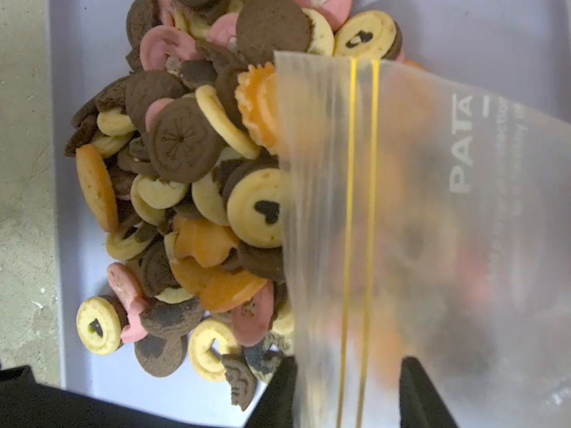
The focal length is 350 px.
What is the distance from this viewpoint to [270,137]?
12.4 centimetres

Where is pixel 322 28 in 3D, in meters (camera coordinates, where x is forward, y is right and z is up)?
(0.142, 0.016, 0.074)

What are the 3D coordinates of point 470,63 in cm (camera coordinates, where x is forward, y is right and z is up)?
(13.9, 8.2, 6.3)

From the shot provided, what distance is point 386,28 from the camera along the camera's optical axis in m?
0.133

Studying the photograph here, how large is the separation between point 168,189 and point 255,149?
0.147 feet

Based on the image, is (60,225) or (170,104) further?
(60,225)

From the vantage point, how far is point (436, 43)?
0.145 m

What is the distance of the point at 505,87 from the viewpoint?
0.134m

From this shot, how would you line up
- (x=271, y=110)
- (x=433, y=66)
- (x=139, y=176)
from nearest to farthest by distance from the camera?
(x=271, y=110) < (x=433, y=66) < (x=139, y=176)

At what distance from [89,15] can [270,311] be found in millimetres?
201

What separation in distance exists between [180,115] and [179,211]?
0.126ft

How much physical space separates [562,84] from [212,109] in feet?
0.455

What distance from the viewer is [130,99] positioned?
6.45 inches

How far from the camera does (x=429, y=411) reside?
0.073 metres

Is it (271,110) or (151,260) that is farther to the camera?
(151,260)

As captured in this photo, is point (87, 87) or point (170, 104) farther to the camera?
point (87, 87)

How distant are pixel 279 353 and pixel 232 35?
0.142 metres

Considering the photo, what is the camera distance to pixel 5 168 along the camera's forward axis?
0.265 meters

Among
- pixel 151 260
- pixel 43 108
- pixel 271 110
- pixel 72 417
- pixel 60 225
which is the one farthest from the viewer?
pixel 43 108

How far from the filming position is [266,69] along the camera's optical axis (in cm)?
13.4

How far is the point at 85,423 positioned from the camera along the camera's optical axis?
98 mm

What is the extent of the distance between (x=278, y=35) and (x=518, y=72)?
10.4 cm

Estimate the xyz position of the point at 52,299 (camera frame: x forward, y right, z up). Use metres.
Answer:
(0.254, -0.141, -0.048)
